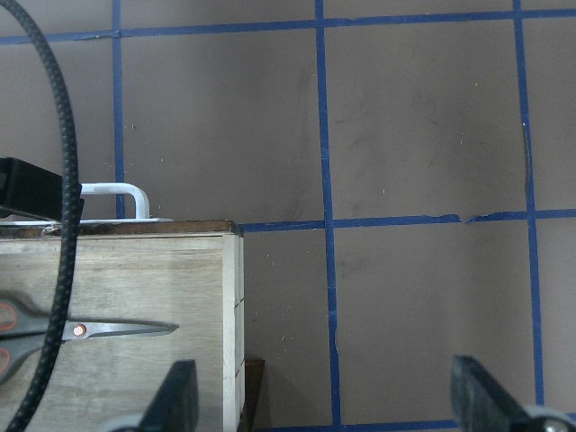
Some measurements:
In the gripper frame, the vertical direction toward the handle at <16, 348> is down.
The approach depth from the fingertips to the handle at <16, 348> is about 19 cm.
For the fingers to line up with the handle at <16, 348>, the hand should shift 25 cm to the left.
